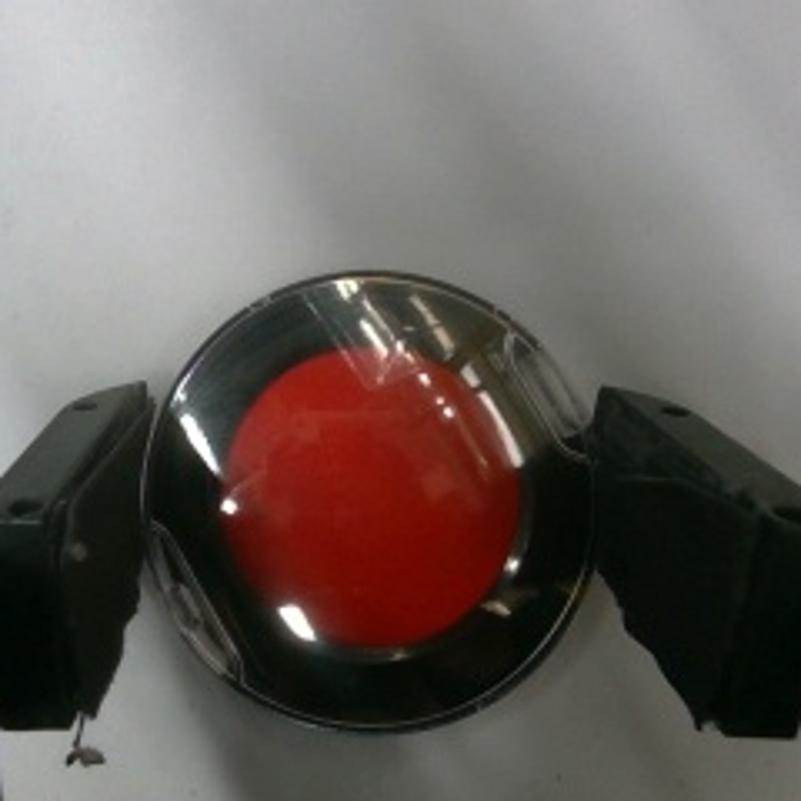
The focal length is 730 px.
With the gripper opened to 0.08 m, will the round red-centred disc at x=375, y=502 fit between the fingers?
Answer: Yes.
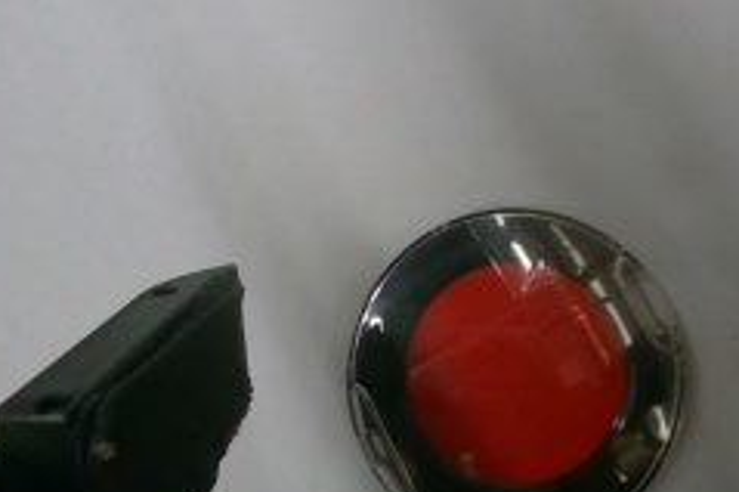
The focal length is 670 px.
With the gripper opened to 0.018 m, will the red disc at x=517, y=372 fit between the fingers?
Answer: No.
